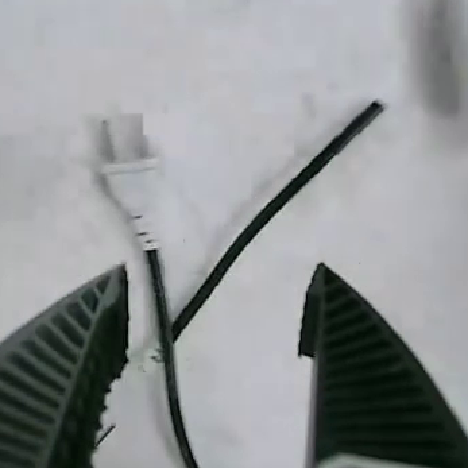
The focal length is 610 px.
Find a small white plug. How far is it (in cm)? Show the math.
Location: (130, 167)
Endpoints: (130, 115), (130, 223)
Size in the image = 223 - 115 = 108 px
True size ≈ 4.4 cm
Distance from the camera = focal length × true size / size in the image = 610 × 4.4 / 108 = 24.9 cm
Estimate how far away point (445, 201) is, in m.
0.232
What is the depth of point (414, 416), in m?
0.086
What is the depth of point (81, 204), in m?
0.249
